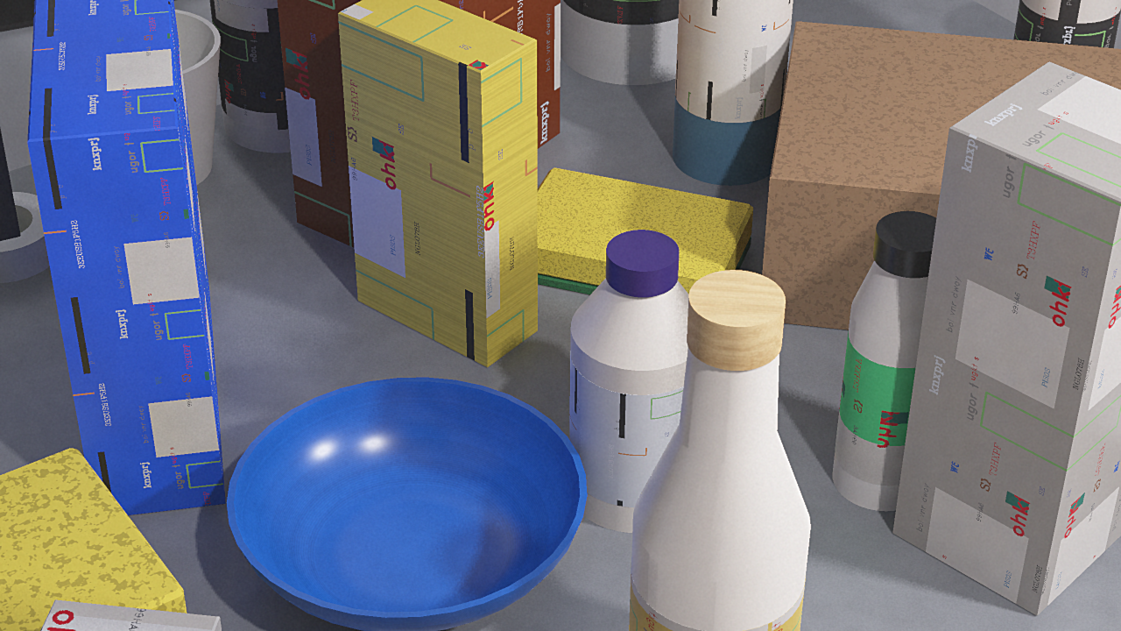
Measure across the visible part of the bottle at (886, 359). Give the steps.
Actual size: about 3.1 cm
Edges: (846, 354), (915, 363)
Size in the image = sqrt((915 - 846)^2 + (363 - 354)^2) = 70 px
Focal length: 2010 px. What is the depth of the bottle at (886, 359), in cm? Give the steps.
Distance = focal length * actual size / size in the image = 2010 * 3.1 / 70 = 89.0 cm
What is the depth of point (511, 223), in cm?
93.6
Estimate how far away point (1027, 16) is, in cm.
106.8
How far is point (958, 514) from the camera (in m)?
0.84
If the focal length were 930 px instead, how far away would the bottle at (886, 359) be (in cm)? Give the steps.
Distance = focal length * actual size / size in the image = 930 * 3.1 / 70 = 41.2 cm
